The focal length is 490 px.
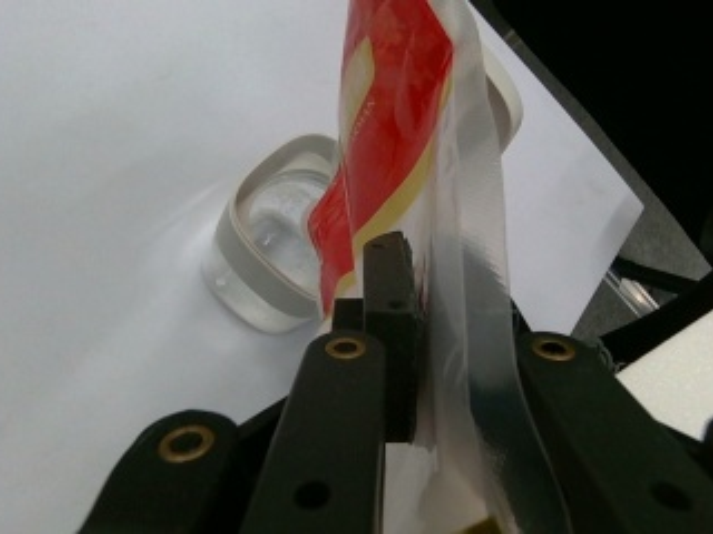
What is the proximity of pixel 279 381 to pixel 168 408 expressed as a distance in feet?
0.210

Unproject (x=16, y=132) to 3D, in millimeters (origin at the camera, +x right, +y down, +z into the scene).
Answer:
(-192, -76, 277)

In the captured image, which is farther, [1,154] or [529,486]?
[1,154]

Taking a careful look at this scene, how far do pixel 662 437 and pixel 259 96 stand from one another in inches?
13.28

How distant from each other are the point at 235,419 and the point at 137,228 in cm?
12.7

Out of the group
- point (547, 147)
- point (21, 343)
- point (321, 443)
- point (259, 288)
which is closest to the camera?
point (321, 443)

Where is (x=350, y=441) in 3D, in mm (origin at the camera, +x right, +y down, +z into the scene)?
(-1, 21, 58)

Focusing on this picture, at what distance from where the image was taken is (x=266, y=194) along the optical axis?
251mm

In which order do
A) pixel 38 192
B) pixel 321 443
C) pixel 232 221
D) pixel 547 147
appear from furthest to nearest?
pixel 547 147 → pixel 38 192 → pixel 232 221 → pixel 321 443

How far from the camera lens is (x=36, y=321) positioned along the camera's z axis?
0.257 meters

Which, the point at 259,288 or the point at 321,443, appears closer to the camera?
the point at 321,443

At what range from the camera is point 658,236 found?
1.524 meters

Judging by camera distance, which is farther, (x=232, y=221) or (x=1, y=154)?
(x=1, y=154)

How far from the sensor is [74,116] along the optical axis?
292 millimetres

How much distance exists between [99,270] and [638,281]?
147.6 centimetres

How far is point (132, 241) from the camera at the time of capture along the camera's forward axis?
0.939 feet

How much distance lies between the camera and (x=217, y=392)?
28.2cm

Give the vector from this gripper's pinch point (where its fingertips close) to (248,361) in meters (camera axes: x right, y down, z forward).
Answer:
(-0.078, 0.055, 0.183)

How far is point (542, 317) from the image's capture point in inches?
15.54

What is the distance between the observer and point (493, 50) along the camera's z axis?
451 millimetres

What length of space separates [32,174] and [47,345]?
97 mm

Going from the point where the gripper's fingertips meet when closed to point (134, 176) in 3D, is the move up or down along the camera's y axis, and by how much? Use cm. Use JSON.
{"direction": "up", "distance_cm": 5.7}

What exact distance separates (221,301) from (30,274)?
3.95 inches

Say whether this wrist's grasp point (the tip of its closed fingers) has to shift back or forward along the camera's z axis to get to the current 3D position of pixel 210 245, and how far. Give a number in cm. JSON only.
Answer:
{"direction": "forward", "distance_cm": 19.1}

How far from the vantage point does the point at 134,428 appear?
0.859 ft

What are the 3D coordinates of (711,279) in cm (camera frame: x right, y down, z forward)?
(32.9, 1.1, 43.4)

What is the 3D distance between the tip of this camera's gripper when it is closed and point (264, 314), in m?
0.197
